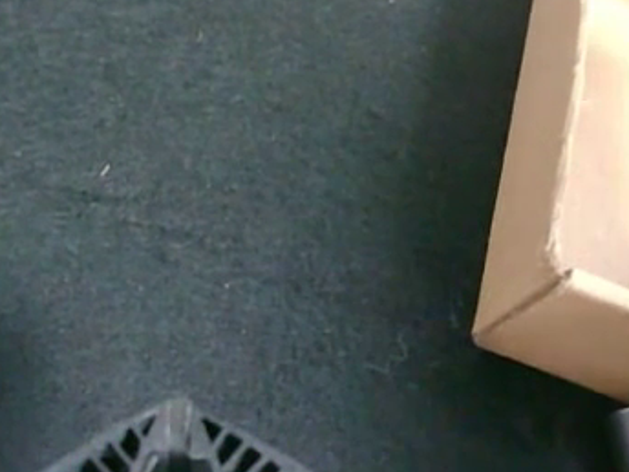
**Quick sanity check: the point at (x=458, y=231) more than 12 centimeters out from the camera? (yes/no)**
yes

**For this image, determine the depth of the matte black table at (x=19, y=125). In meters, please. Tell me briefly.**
The camera is separated from the matte black table at (x=19, y=125) by 0.191 meters.

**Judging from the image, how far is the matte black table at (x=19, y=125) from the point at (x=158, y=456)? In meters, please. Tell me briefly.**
The matte black table at (x=19, y=125) and the point at (x=158, y=456) are 0.108 meters apart.

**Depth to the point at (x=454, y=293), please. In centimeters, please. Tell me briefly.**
From where the picture was taken, the point at (x=454, y=293) is about 20.7 centimeters away.

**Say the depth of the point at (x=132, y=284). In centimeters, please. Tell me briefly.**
The point at (x=132, y=284) appears at a camera distance of 18.1 centimeters.

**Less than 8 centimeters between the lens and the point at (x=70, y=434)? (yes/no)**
no

